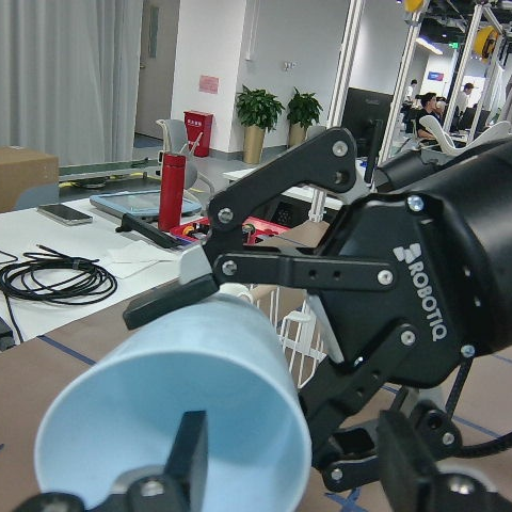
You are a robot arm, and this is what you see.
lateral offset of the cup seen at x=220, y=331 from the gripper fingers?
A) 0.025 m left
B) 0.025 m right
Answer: A
